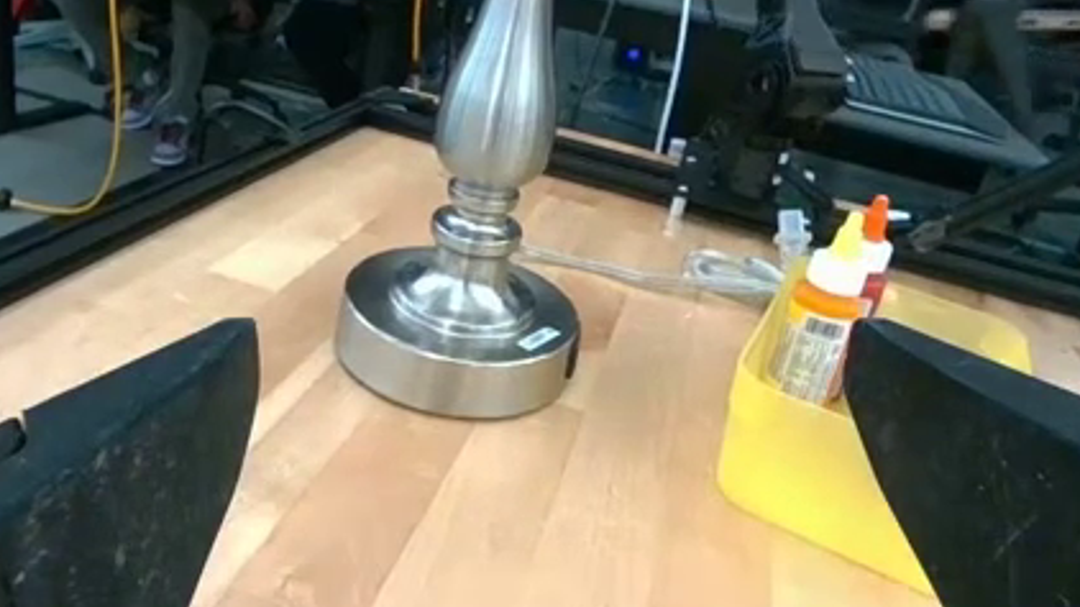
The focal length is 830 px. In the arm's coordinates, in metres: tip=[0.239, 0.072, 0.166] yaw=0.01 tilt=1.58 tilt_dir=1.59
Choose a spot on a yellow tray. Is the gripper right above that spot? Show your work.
Yellow tray: at (794, 469)
Spot straight below the gripper: below the image
Gap right in the image ≈ 0.155 m
Gap up in the image ≈ 0.209 m
Image right, in the arm's axes = (cos(yaw), sin(yaw)) = (cos(0.01), sin(0.01)) = (1.000, 0.010)
Image up, in the arm's axes = (-sin(yaw), cos(yaw)) = (-0.010, 1.000)
Move = gap right × image right + gap up × image up = 0.155 × (1.000, 0.010) + 0.209 × (-0.010, 1.000) = (0.153, 0.211) m
New position = tip + move = (0.239, 0.072) + (0.153, 0.211) = (0.392, 0.283) m
Distance to move = √(0.153² + 0.211²) = 0.261 m
Lined up (within 0.02 m)? 0.261 ≥ 0.02, so no
